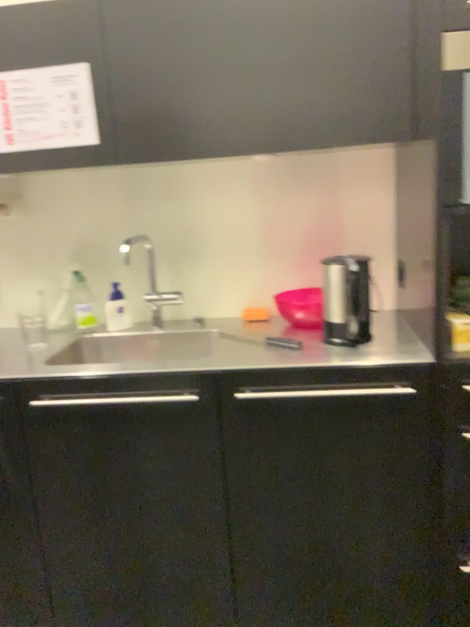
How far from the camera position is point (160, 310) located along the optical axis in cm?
218

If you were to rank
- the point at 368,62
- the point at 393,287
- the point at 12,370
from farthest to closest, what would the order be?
the point at 393,287, the point at 12,370, the point at 368,62

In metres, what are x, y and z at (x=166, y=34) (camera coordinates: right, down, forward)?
(-0.19, -0.75, 1.66)

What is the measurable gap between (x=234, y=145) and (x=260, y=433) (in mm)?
795

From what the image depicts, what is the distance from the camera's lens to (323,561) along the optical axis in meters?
1.68

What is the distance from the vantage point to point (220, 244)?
83.8 inches

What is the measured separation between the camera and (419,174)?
6.41 feet

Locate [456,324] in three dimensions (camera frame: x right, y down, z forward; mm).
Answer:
(614, 32, 1687)

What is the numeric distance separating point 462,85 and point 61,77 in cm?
107

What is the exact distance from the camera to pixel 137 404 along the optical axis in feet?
5.36

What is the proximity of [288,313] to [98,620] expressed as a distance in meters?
1.11

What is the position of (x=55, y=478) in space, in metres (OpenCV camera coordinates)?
(-0.51, 0.46, 1.71)

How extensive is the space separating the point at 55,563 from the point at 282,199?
4.42 feet

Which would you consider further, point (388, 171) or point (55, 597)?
point (388, 171)

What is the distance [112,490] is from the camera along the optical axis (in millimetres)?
1702

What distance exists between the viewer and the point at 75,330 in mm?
2173

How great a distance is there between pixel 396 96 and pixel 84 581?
162 cm

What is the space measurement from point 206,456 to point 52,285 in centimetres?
95

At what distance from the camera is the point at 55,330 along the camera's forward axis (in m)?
2.22

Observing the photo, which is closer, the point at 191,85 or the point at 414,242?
the point at 191,85

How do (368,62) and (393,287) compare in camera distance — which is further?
(393,287)

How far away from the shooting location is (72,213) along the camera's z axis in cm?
216

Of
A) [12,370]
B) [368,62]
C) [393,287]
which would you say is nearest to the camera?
[368,62]
